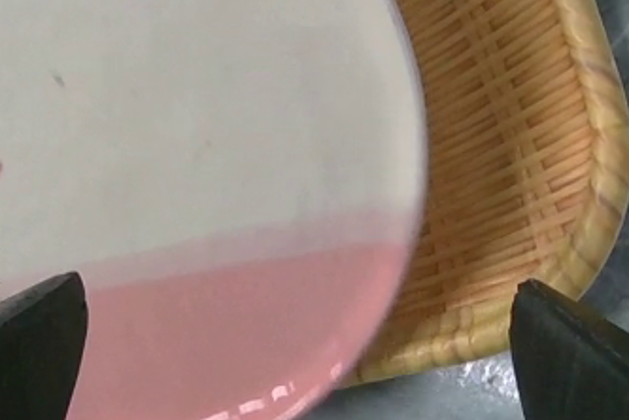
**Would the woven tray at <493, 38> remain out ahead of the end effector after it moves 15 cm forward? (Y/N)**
N

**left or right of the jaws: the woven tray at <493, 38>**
right

